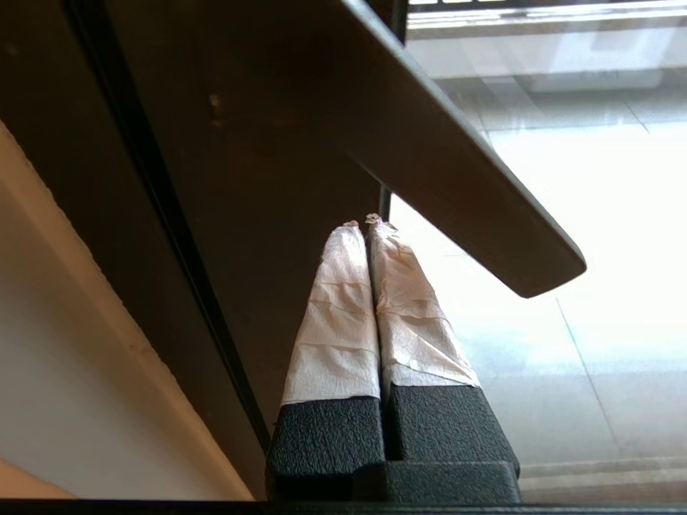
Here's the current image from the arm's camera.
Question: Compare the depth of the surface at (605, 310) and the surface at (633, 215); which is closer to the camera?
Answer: The surface at (605, 310).

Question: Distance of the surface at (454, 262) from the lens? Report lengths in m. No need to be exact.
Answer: About 1.4 meters.

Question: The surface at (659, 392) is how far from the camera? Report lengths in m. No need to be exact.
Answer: About 1.2 meters.

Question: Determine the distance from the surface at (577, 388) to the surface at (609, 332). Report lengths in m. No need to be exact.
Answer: About 0.2 meters.

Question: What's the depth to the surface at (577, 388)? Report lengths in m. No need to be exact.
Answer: About 1.2 meters.

